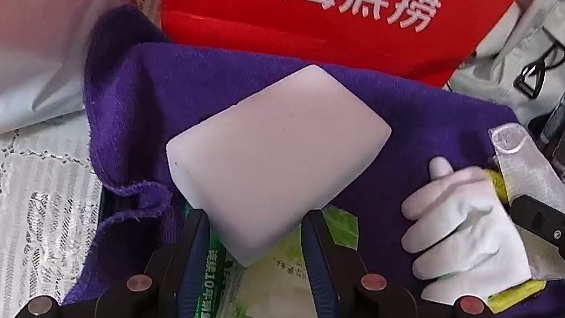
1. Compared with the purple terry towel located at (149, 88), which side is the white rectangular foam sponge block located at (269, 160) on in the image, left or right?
Right.
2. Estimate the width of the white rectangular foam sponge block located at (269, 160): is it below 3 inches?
Yes.
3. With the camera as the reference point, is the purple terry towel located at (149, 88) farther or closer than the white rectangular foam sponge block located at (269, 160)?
Farther.
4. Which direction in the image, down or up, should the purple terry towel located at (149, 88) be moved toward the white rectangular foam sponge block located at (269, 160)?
Down.
